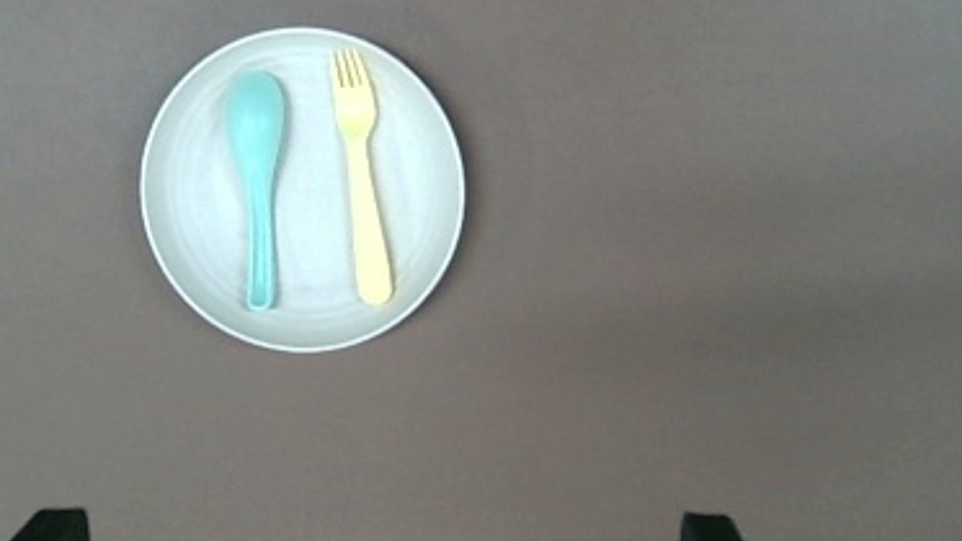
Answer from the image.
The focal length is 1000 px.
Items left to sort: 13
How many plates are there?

There is one plate.

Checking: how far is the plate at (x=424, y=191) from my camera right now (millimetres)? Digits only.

624

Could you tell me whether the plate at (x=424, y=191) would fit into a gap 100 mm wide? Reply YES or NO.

NO

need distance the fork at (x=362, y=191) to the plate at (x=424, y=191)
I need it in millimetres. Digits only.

38

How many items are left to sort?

There are 13 items left to sort.

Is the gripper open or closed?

Open

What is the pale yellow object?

Fork

